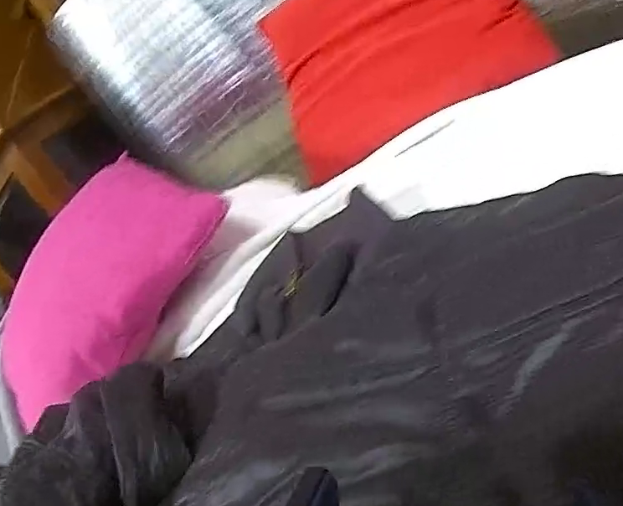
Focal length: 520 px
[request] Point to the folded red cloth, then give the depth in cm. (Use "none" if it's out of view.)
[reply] (407, 28), 72 cm
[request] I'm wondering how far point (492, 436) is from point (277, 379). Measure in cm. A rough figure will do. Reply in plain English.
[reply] I'd say 15 cm.
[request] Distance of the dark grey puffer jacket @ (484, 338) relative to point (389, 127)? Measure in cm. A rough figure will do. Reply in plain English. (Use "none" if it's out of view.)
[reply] Estimated: 54 cm.
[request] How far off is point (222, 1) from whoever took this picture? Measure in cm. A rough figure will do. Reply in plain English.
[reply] Point (222, 1) sits about 90 cm away.
